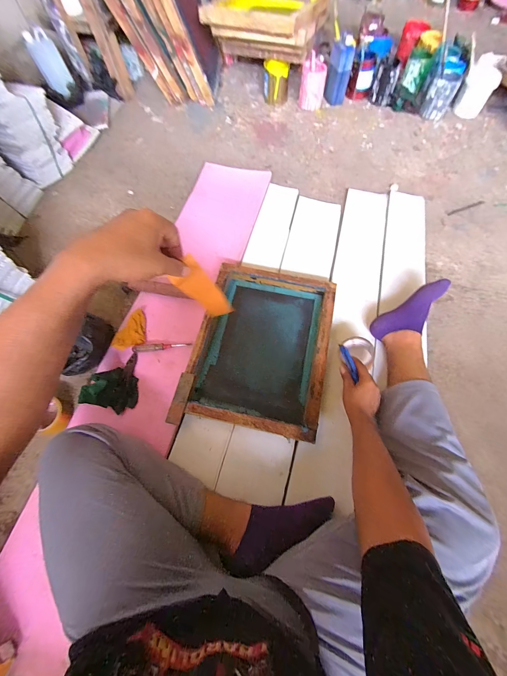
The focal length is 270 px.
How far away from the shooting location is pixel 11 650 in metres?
0.497

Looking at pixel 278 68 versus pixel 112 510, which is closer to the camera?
pixel 112 510

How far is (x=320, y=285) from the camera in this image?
0.777 m

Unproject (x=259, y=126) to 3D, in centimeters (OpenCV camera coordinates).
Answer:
(2.8, -89.3, 111.6)

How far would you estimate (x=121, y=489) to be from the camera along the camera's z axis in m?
0.516

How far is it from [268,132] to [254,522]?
1360 mm

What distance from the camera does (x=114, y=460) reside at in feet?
1.731

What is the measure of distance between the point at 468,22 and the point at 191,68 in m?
1.463

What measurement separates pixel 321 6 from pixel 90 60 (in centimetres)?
94.8

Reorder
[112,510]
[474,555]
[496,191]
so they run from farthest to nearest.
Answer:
1. [496,191]
2. [112,510]
3. [474,555]

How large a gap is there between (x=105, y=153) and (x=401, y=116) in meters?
1.238

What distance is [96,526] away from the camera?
48.4cm

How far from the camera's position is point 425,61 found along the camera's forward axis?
1.025 meters

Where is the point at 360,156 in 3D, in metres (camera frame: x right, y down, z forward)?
(0.423, -0.715, 1.039)

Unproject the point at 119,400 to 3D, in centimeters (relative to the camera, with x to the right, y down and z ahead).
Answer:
(-34.9, 16.4, 69.8)

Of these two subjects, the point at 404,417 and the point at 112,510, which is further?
the point at 404,417

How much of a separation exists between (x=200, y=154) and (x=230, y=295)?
25.68 inches

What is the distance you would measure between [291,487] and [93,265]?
0.596m

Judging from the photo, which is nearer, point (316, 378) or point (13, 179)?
point (316, 378)

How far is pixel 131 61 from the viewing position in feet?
3.840

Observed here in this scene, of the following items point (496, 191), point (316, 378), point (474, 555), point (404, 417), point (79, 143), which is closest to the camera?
point (474, 555)

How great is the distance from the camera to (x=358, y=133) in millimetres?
1071

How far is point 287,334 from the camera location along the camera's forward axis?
2.526 feet
